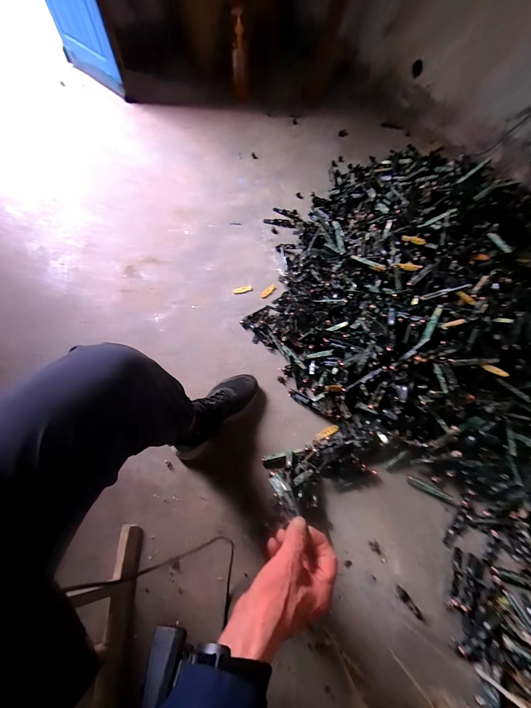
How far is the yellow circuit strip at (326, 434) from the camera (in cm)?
71.4
